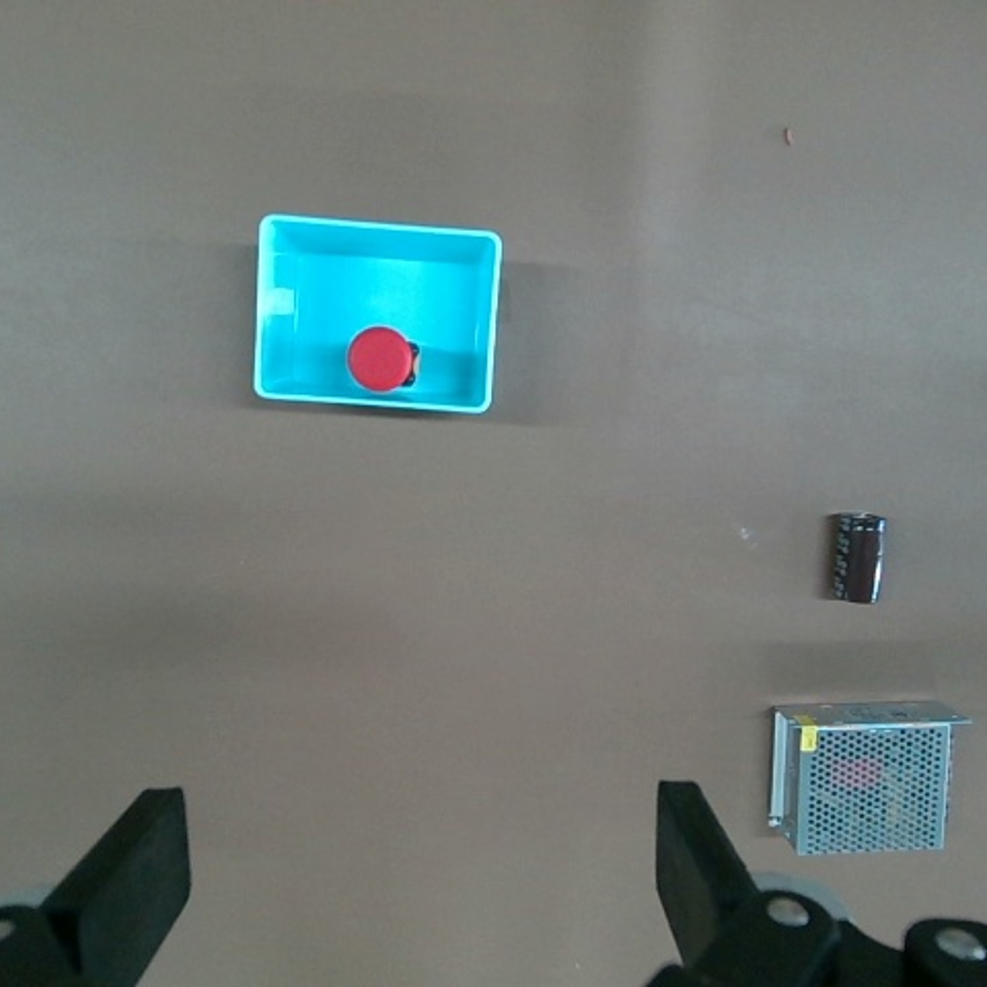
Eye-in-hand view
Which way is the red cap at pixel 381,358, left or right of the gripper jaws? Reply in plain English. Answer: The lateral correction needed for the red cap at pixel 381,358 is to the left.
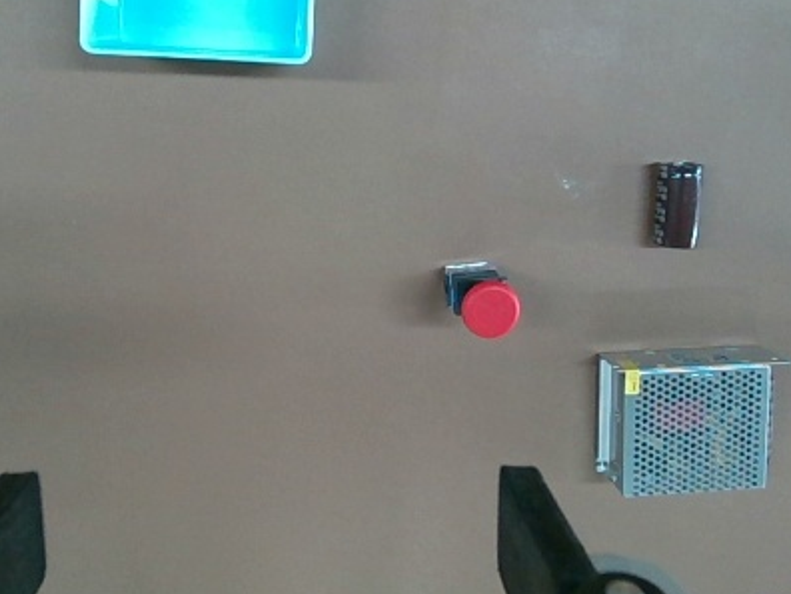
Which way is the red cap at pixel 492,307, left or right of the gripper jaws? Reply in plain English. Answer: The lateral correction needed for the red cap at pixel 492,307 is to the right.
